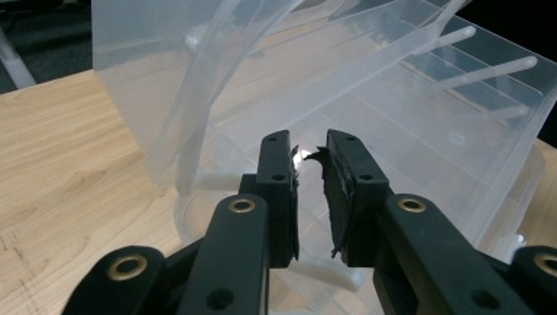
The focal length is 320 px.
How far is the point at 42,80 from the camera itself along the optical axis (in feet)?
4.488

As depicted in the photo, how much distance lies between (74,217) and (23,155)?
10.4 cm

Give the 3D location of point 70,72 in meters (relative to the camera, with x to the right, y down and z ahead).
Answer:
(-0.937, -0.381, 1.428)

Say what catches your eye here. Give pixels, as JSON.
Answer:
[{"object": "box", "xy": [413, 111]}]

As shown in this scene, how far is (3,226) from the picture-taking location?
0.932ft

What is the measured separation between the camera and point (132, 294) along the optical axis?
0.174ft

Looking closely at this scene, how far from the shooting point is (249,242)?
64mm

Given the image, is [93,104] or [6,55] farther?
[6,55]

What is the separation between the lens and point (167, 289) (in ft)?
0.207

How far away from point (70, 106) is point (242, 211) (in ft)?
1.353

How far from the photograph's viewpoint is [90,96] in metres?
0.410

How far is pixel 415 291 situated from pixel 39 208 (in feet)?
1.147

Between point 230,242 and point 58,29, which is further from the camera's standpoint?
point 58,29

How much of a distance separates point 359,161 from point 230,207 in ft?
0.132

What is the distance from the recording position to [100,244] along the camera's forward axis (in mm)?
285

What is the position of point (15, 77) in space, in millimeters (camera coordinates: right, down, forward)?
(-1082, -330, 1309)

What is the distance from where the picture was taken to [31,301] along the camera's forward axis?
0.248 meters
